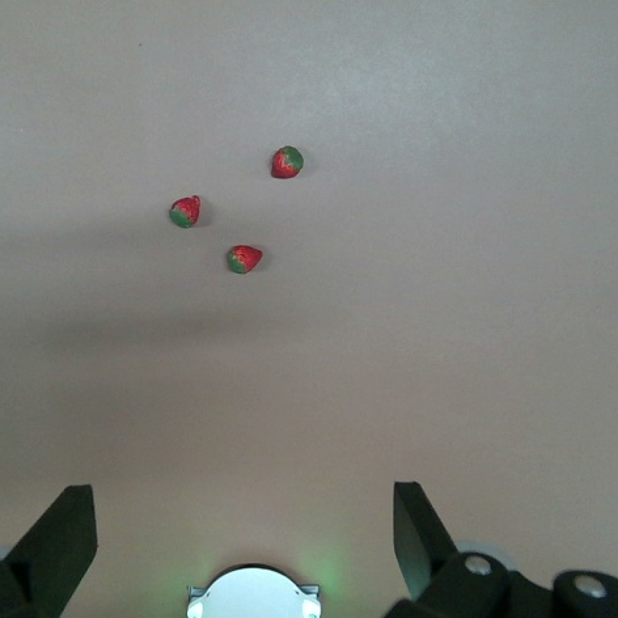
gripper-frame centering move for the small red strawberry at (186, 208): left 84 mm; up 119 mm
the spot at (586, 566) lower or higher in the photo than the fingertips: lower
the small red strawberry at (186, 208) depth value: 545 mm
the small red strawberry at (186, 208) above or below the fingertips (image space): above
